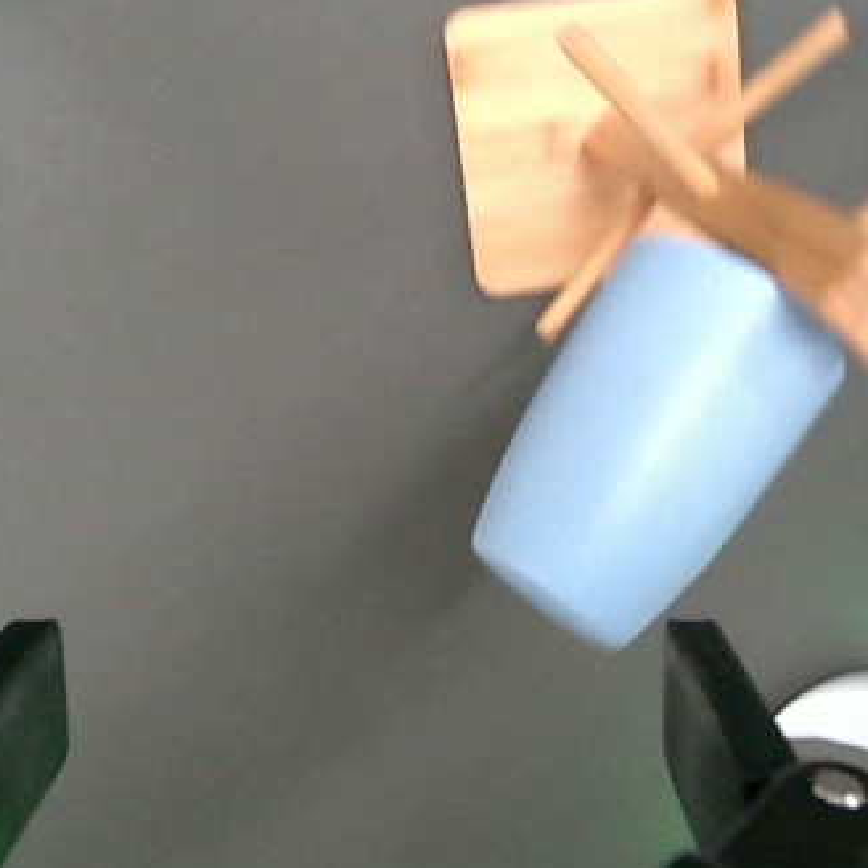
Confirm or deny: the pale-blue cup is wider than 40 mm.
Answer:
yes
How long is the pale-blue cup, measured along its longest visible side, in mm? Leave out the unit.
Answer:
112
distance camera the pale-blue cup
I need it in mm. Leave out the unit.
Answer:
279
